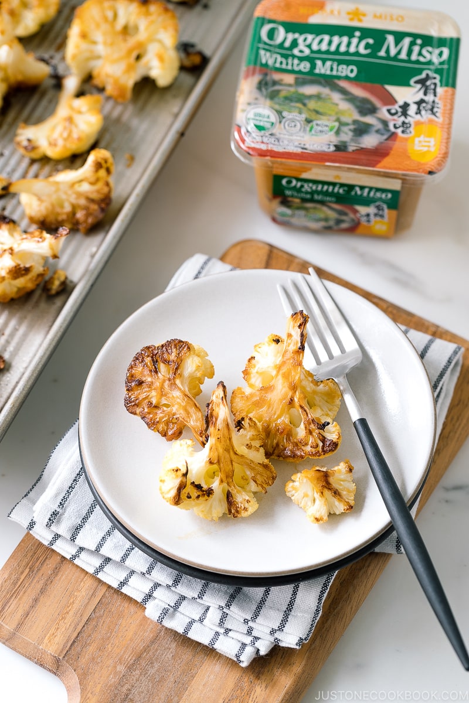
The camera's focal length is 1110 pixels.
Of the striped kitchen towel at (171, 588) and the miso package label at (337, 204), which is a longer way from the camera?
The miso package label
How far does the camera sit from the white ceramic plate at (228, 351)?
0.588 m
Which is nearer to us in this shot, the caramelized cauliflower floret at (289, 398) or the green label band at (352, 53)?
The caramelized cauliflower floret
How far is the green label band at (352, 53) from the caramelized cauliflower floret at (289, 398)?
0.223 m
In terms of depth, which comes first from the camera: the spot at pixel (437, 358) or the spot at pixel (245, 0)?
The spot at pixel (437, 358)
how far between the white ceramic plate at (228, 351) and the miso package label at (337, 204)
0.125 m
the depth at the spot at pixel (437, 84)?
0.629 m
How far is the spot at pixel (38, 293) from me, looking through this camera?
0.636 m
